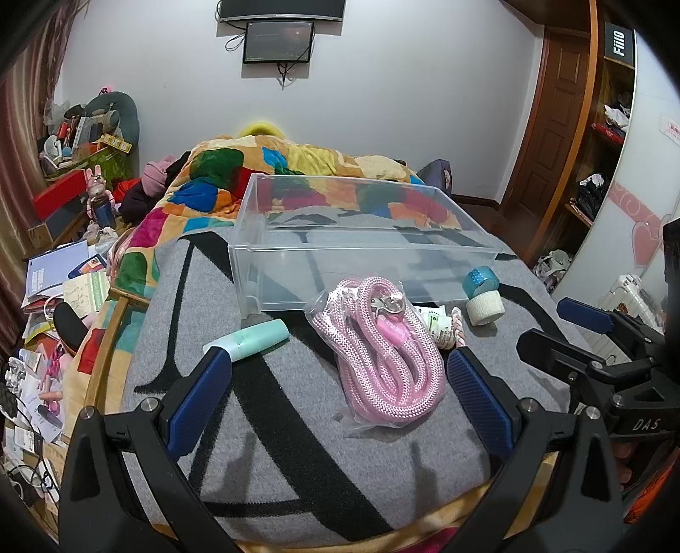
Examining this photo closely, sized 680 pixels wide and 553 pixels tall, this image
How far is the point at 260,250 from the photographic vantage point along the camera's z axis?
0.181 m

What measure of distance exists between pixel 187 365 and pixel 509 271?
16.25 inches

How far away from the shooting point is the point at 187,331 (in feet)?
0.642

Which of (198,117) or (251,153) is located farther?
(198,117)

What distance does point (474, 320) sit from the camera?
23.6cm

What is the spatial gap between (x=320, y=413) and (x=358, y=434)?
1.18 inches

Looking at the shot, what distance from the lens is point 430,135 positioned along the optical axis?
67.09 inches

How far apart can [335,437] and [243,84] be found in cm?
177.2

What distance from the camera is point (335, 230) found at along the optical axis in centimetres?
35.1

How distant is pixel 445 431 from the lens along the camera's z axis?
0.516ft

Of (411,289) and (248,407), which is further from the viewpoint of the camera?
(411,289)

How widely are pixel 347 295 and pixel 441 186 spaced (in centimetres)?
177.6

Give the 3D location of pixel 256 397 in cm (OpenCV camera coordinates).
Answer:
(-6.0, 8.8, 16.6)

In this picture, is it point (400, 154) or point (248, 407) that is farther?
point (400, 154)

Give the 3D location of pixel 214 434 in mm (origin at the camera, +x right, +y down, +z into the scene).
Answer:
(-85, 108, 138)

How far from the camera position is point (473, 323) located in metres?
0.240

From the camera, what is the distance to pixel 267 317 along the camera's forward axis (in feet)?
0.736
